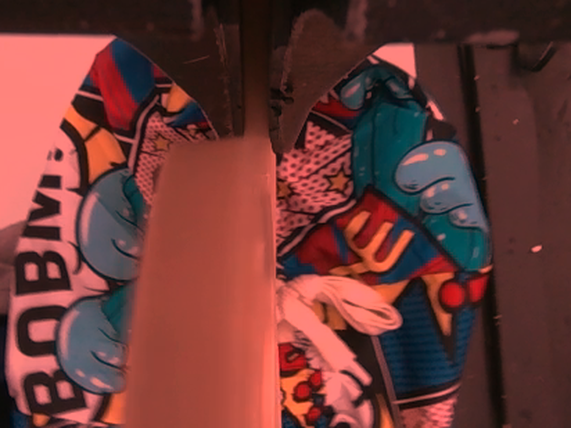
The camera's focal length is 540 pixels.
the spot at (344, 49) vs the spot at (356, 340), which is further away spot at (356, 340)
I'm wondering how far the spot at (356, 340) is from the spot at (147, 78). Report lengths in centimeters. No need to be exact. 19
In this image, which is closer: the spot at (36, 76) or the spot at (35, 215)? spot at (35, 215)
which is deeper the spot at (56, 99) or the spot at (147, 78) spot at (56, 99)
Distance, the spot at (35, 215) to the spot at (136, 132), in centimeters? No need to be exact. 8
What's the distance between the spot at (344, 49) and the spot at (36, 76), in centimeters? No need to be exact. 46
